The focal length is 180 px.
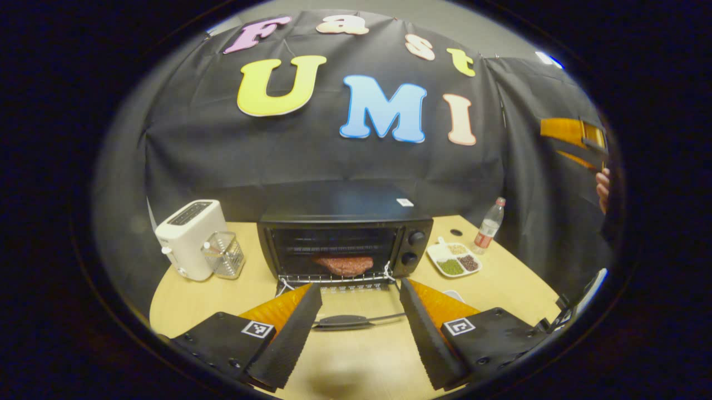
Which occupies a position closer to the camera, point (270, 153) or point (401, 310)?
point (401, 310)

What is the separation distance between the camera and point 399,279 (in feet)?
1.341

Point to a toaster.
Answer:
[186, 236]

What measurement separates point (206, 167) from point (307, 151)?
418 millimetres

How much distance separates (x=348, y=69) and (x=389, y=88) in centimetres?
18.6

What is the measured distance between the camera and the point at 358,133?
0.619 metres

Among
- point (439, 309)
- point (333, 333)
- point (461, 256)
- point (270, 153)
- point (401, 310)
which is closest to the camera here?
point (439, 309)

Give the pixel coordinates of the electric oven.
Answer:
(345, 233)

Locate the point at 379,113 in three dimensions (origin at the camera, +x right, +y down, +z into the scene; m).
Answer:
(0.087, -0.394, 0.601)

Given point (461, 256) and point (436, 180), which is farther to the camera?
point (436, 180)

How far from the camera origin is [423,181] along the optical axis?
2.439 feet

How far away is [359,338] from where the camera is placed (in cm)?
24.6

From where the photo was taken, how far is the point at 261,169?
57.1 cm

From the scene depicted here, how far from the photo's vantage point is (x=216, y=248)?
1.202ft

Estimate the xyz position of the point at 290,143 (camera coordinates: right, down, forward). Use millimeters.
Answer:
(-235, -242, 568)

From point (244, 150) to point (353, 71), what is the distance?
0.535 meters

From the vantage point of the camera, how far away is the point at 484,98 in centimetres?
59.6

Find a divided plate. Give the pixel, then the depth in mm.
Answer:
(453,260), 456 mm

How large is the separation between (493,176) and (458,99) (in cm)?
51.8

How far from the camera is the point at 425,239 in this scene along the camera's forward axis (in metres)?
0.359
